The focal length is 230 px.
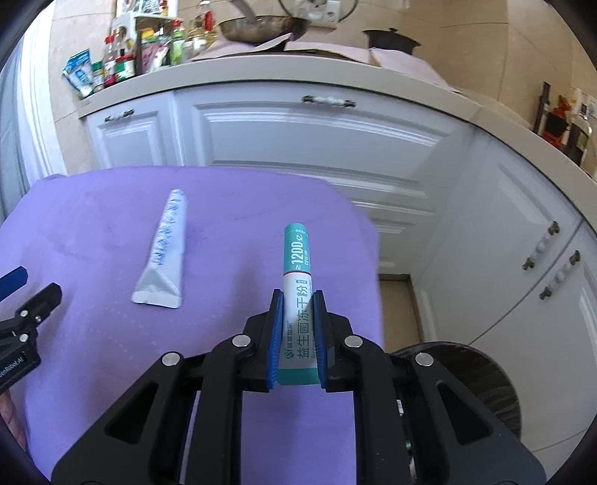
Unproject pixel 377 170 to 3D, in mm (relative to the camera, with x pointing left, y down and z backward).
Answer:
(-206, -187, -561)

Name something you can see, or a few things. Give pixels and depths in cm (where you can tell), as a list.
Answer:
- bin [466, 381]
- teal sachet [297, 276]: 12.1 cm
- tabletop [93, 231]

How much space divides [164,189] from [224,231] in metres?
0.127

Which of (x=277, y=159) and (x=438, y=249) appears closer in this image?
(x=277, y=159)

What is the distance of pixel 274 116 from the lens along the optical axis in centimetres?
48.1

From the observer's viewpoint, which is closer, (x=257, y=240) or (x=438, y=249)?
(x=257, y=240)

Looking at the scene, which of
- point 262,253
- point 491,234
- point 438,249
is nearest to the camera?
point 262,253

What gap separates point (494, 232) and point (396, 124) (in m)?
0.351

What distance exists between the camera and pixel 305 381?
89 mm

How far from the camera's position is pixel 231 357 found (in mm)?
66

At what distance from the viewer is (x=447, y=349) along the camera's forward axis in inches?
8.18

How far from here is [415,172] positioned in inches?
21.63

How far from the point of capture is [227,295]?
16.0cm

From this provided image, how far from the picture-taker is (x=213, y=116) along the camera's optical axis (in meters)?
0.482

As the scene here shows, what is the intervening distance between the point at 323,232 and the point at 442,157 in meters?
0.510

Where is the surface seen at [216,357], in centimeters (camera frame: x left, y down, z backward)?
(2.7, 3.8, -6.5)

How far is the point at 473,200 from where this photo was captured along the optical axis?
476 mm

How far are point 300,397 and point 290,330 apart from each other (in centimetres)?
5.2
